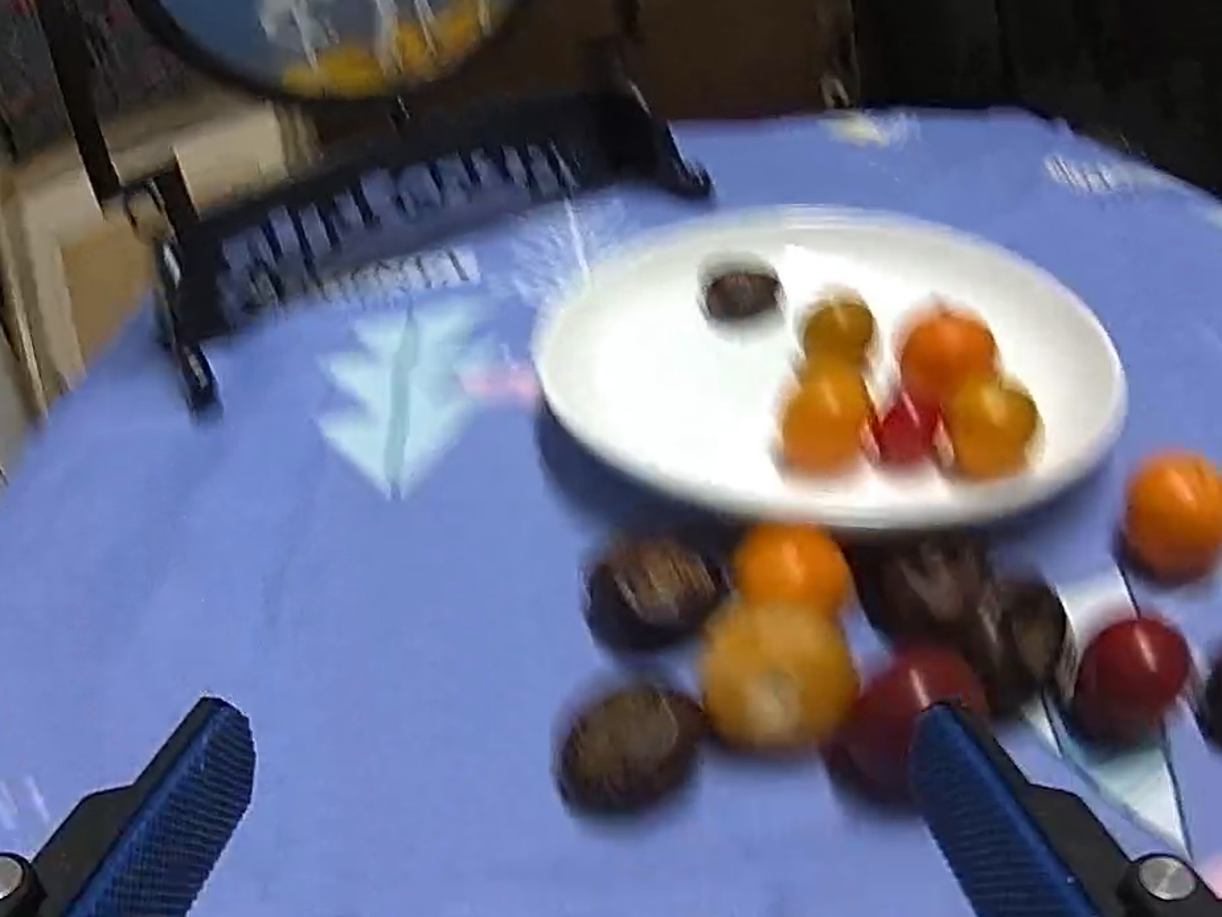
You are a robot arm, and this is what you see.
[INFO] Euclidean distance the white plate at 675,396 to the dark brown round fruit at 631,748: 18 centimetres
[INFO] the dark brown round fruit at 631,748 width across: 4 centimetres
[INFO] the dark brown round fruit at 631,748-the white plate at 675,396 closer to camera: the dark brown round fruit
